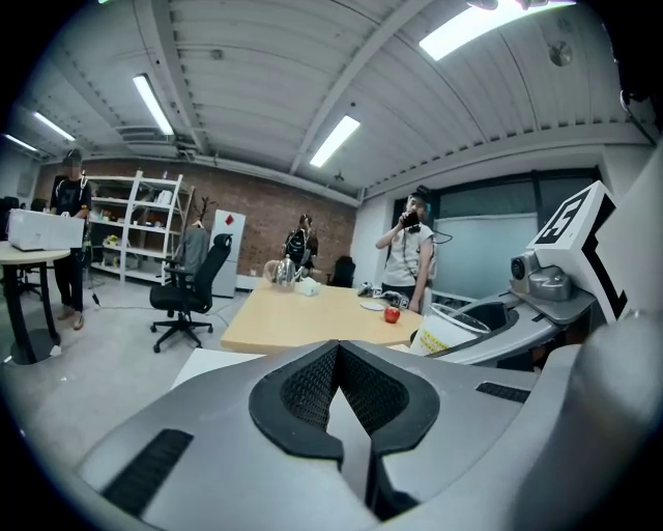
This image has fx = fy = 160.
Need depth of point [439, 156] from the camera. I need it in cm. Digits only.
186.4
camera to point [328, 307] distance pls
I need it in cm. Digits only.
80.3
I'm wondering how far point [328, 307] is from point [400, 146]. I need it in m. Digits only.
2.501
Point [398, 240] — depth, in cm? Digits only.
117.7
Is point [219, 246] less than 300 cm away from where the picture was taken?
Yes
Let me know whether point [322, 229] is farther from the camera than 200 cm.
Yes
